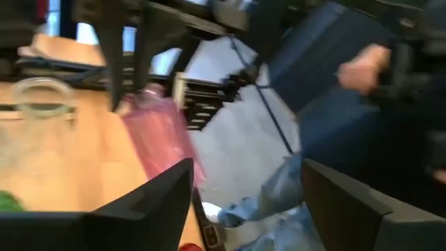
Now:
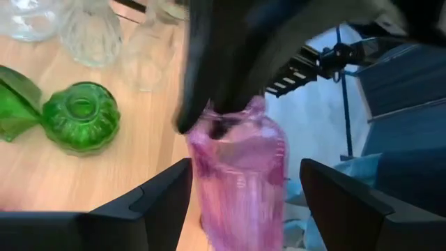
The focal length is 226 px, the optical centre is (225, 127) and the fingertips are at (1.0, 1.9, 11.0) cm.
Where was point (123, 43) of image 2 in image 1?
[13, 145]
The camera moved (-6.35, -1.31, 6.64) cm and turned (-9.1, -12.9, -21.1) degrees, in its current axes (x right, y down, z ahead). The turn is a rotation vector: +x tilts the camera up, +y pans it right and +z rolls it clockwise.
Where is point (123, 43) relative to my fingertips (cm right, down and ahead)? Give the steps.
In image 1: (13, 145)
Lens distortion: small, but the point shifts too little to triangulate reliably
Depth by eye ≈ 28.3 cm
Right of the camera ≈ -12.8 cm
Down from the camera ≈ -10.7 cm
Offset = (right, down, depth) - fingertips = (-12.8, -10.7, 28.3) - (1.0, 1.9, 11.0) = (-13.8, -12.6, 17.3) cm
Between the fingers? no
